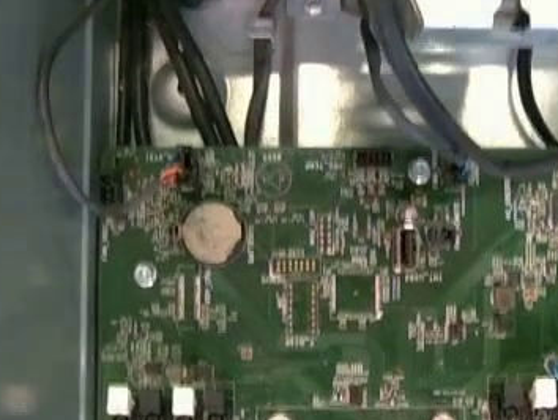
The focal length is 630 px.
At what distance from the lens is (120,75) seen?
0.789 feet

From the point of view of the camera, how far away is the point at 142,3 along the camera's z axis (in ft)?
0.79

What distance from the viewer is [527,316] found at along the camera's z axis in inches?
8.17

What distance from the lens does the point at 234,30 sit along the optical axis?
0.24 metres

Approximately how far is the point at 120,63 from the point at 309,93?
0.233 feet

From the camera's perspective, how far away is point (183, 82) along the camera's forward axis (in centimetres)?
23.4

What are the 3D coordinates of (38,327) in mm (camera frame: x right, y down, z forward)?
(-68, 33, 180)

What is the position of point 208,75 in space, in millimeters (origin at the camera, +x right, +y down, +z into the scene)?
(-25, -49, 234)

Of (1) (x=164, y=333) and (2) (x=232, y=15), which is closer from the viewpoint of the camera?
(1) (x=164, y=333)

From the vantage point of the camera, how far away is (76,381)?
20.5 centimetres

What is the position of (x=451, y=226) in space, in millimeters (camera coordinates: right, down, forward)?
(59, 6, 211)

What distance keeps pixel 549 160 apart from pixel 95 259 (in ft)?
0.52

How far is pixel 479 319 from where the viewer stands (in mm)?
208

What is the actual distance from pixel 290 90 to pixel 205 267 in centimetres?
7.4

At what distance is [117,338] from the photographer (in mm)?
216

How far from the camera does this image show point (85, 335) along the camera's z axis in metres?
0.21

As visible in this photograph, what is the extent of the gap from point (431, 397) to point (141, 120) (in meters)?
0.14

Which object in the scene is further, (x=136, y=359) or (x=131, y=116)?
(x=131, y=116)

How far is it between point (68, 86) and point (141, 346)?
8.8 centimetres

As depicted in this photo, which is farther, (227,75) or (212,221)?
(227,75)

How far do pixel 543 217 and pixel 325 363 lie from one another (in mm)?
91
